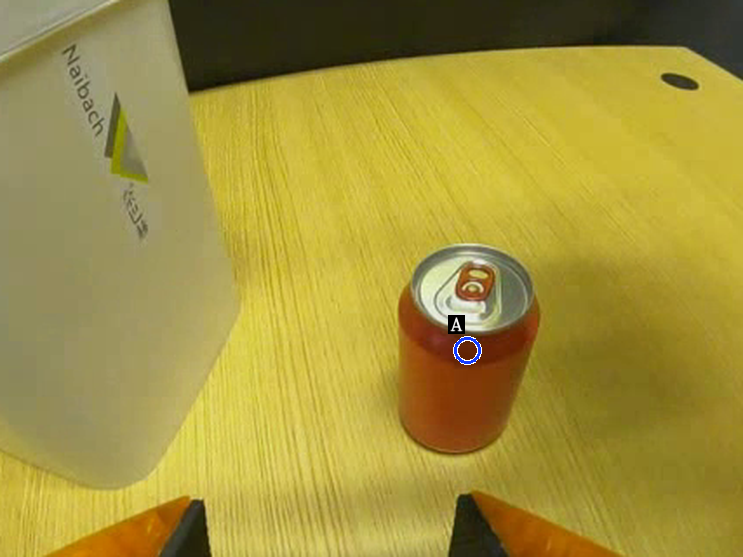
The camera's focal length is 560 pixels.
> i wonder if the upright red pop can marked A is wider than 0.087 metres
nope
